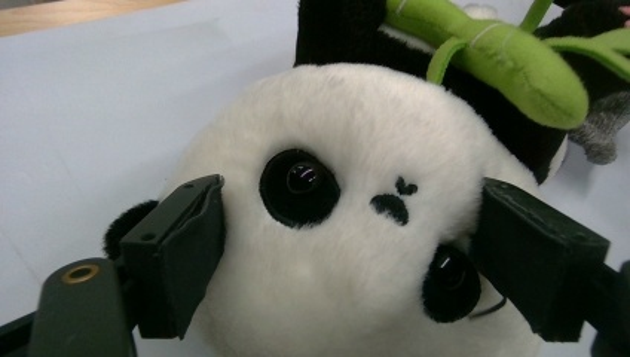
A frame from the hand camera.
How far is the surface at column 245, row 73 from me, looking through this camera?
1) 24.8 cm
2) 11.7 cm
1) 24.8 cm

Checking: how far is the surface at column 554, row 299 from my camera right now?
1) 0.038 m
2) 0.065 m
2) 0.065 m

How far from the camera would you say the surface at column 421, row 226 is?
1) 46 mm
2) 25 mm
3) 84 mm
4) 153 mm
3) 84 mm

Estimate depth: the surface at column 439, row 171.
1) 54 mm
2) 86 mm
2) 86 mm

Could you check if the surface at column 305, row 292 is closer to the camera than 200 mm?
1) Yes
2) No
1) Yes

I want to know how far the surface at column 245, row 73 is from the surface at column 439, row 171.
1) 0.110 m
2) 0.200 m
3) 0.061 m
2) 0.200 m

